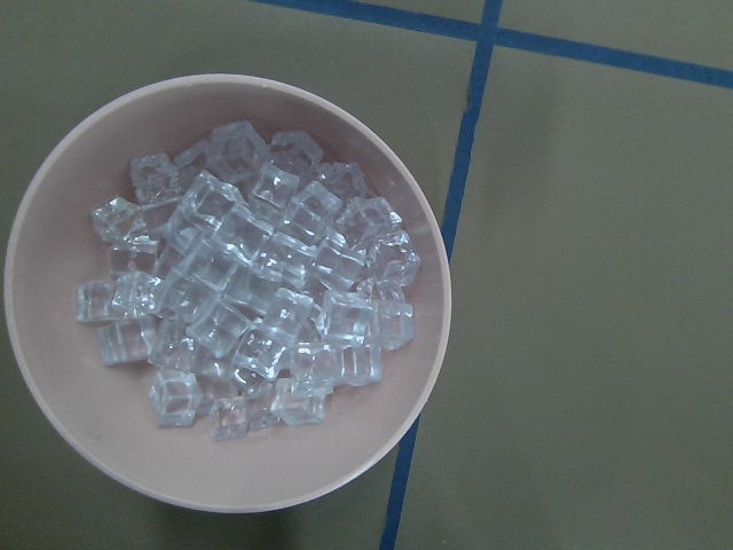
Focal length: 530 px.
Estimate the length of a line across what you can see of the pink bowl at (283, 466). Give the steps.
Real size ~ 19.9 cm
Edges: (227, 75), (227, 511)
Apparent size = 511 - 75 = 436 px
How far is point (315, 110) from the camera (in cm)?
23.4
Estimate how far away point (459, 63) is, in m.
0.316
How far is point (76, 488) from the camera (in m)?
0.354
